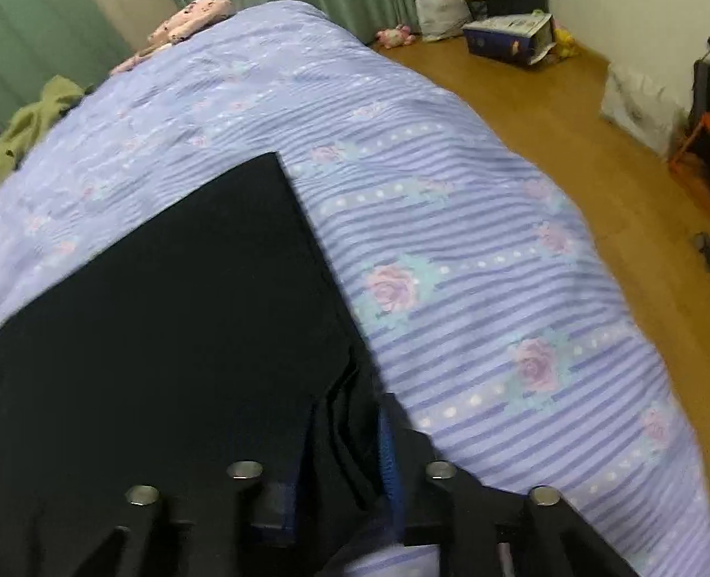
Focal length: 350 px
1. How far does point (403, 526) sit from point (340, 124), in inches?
It's about 8.4 in.
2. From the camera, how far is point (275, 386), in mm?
Its depth is about 115 mm.
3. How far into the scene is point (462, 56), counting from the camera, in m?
Maybe 1.362 m.
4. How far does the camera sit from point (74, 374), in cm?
Roughly 13.5 cm.
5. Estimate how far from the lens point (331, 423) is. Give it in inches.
It's roughly 4.1 in from the lens.
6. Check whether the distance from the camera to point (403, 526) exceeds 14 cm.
No
